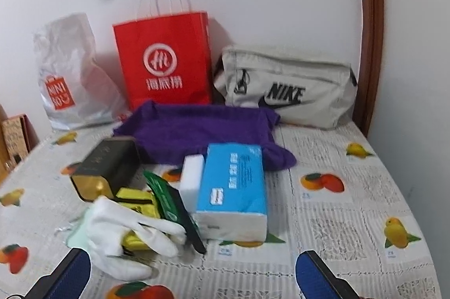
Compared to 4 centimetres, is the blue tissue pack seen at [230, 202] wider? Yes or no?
yes
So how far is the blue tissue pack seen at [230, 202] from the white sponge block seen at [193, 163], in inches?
4.3 inches
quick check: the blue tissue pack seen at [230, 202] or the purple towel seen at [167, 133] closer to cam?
the blue tissue pack
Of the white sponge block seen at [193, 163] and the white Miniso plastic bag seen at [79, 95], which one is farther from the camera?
the white Miniso plastic bag
